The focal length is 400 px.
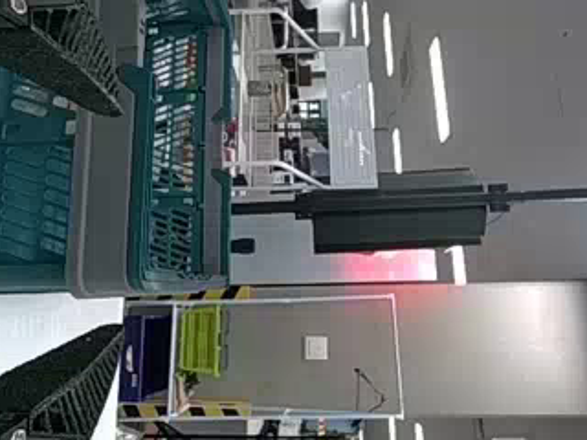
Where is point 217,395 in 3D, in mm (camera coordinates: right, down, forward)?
(-424, 973, 2199)

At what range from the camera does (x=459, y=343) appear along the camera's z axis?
2189 millimetres

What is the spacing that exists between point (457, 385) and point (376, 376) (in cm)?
42.7

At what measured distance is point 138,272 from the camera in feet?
0.963

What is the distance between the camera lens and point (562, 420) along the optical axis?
2.482 m

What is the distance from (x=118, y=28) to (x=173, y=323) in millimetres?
1782

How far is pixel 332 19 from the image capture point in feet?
27.761

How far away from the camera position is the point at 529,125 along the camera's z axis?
2899 mm

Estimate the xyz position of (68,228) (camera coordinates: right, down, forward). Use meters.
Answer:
(-0.168, 0.006, 0.292)

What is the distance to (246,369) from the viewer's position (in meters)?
2.224

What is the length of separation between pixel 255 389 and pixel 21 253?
2.096m

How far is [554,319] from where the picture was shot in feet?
7.161

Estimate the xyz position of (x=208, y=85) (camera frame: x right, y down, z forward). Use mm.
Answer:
(-136, -214, 627)

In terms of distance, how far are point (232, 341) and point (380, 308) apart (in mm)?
864

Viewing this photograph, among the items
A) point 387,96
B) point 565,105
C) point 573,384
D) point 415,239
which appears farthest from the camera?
point 387,96

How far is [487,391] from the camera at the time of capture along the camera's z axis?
2.127 metres

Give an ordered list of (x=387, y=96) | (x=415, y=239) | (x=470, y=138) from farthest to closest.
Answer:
1. (x=387, y=96)
2. (x=470, y=138)
3. (x=415, y=239)

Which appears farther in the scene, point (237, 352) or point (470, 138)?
point (470, 138)

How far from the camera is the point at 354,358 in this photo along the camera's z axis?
2.204 meters

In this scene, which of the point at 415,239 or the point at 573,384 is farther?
the point at 573,384

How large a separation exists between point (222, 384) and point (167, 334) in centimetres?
44.6

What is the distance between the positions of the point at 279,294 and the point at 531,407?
1452 millimetres

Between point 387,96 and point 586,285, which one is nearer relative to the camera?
point 586,285
